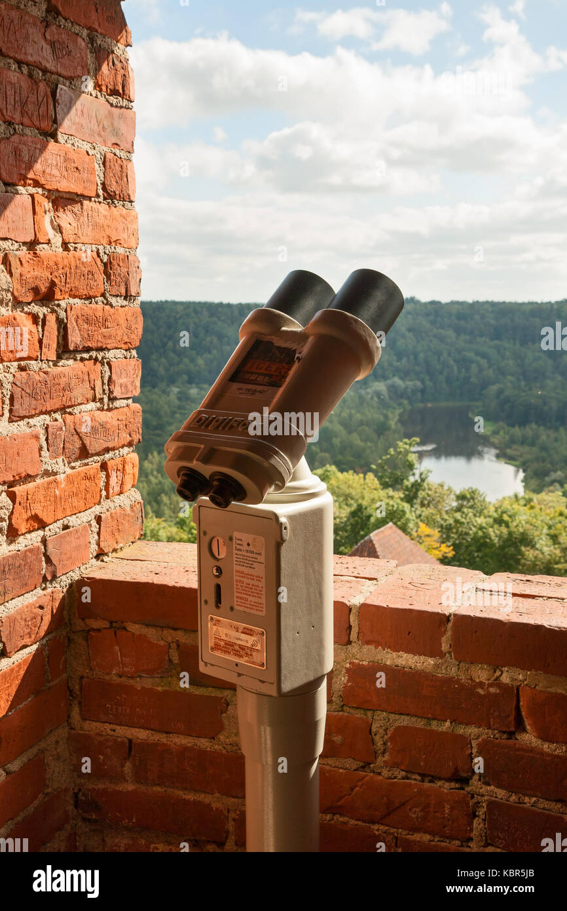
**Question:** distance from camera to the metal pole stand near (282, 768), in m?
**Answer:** Somewhere near 1.434 meters.

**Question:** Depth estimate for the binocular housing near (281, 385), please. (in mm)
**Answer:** The binocular housing near (281, 385) sits about 1313 millimeters away.

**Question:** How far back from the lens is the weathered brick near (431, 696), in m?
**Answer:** 1.654 meters, roughly.

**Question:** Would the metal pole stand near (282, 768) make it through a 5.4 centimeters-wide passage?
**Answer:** no

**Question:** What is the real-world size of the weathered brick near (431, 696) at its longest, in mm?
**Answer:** I make the weathered brick near (431, 696) about 308 millimeters.

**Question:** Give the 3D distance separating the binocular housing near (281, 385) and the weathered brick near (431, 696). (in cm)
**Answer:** Roughly 68.7 centimeters.

